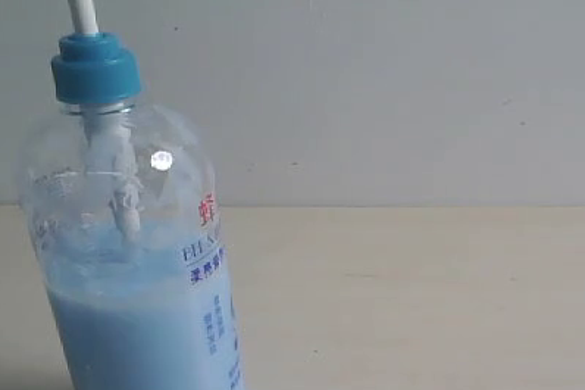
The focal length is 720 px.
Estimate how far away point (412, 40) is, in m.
0.601
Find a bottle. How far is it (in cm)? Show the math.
Location: (147, 327)
Edges: (34, 250), (214, 199)
Apparent size = √((214 − 34)² + (250 − 199)²) = 187 px
Actual size ≈ 8.2 cm
Depth = focal length × actual size / apparent size = 720 × 8.2 / 187 = 31.6 cm
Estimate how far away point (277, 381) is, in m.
0.457
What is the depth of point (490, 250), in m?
0.603
